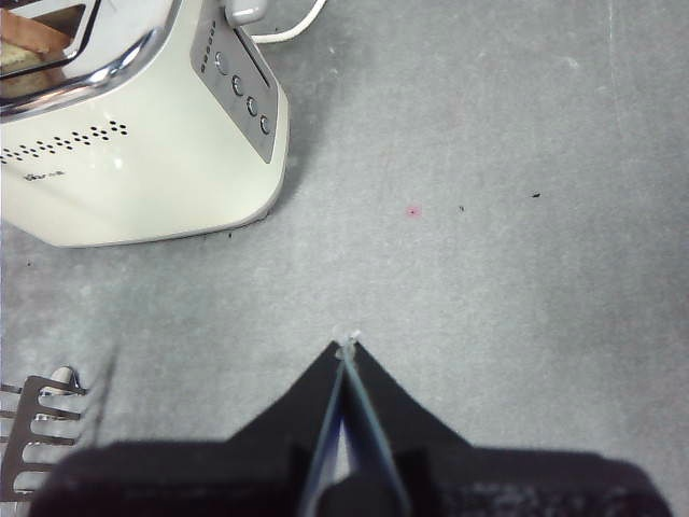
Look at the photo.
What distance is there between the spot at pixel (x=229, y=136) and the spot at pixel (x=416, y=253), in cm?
15.7 cm
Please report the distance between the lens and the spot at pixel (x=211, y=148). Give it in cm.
32.5 cm
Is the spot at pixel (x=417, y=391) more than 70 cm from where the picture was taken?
nope
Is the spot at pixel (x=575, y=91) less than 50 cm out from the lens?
yep
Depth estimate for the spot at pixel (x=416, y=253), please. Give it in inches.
14.3 in
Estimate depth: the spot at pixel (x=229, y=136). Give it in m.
0.330 m
